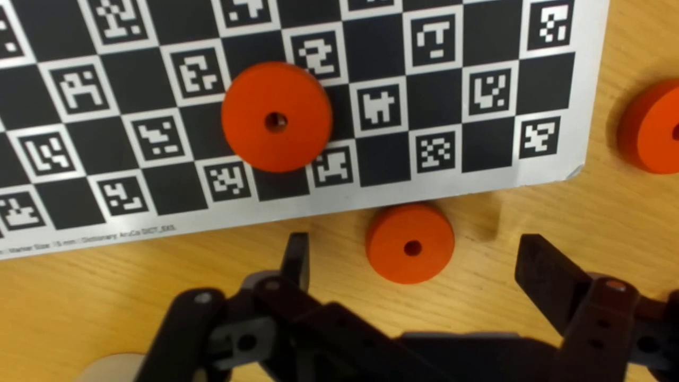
Q1. Does the orange circle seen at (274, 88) measure narrower than 0.076 metres? Answer yes or no.
A1. Yes.

Q2. Seen from the wrist camera, is moving the orange circle toward the checkered board seen at (456, 77) a move to the right or to the left?
A2. right

Q3. In terms of the image's left and right, which way does the orange circle go to reach the orange disc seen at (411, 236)?
A3. right

Q4. Would the orange disc be narrow enough for fingers opened to 0.05 metres? Answer yes or no.
A4. Yes.

Q5. For the orange circle to reach the orange disc, which vertical direction in the image does it need to move?
A5. down

Q6. The checkered board seen at (456, 77) is the goal: which vertical direction on screen gets the orange disc there?
A6. up

